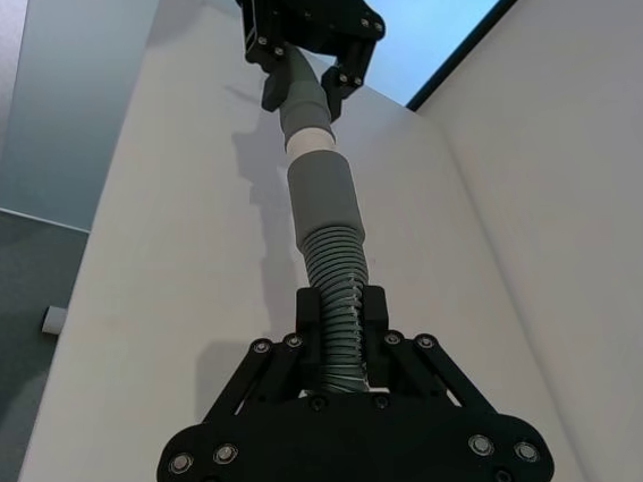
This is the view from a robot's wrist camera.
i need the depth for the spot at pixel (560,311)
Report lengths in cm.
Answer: 57.5 centimetres
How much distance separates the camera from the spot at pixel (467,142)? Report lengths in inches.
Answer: 31.9 inches
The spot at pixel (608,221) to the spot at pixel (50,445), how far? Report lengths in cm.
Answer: 61.1 centimetres
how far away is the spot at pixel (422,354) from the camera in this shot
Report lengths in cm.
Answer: 14.7 centimetres
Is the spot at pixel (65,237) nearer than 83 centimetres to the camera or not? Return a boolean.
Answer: False
